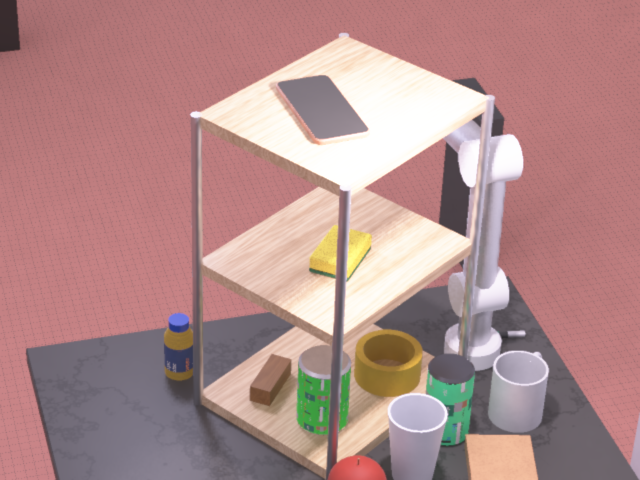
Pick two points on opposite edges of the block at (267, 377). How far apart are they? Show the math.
True span ≈ 3.9 cm
Edge pixels: (259, 372), (281, 387)
Apparent span = √((281 − 259)² + (387 − 372)²) = 27 px
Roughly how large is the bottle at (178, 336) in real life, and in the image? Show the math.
True span ≈ 10.3 cm
Edge pixels: (178, 313), (178, 379)
Apparent span = 379 − 313 = 66 px
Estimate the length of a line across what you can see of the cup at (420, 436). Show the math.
True span ≈ 6.9 cm
Edge pixels: (390, 436), (441, 436)
Apparent span = 441 − 390 = 51 px
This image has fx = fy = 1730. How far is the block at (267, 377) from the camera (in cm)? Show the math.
Distance from the camera = focal length × true span / apparent span = 1730 × 3.9 / 27 = 249.9 cm
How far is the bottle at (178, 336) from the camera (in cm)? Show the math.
Distance from the camera = focal length × true span / apparent span = 1730 × 10.3 / 66 = 270.0 cm
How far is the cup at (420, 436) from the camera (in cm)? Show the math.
Distance from the camera = focal length × true span / apparent span = 1730 × 6.9 / 51 = 234.1 cm
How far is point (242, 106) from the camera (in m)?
2.27
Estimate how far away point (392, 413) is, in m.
2.37
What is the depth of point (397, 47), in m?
4.89
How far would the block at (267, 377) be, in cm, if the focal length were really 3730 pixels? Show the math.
Distance from the camera = focal length × true span / apparent span = 3730 × 3.9 / 27 = 538.8 cm
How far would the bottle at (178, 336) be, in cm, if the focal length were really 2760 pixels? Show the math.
Distance from the camera = focal length × true span / apparent span = 2760 × 10.3 / 66 = 430.7 cm
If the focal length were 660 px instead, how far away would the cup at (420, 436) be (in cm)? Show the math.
Distance from the camera = focal length × true span / apparent span = 660 × 6.9 / 51 = 89.3 cm
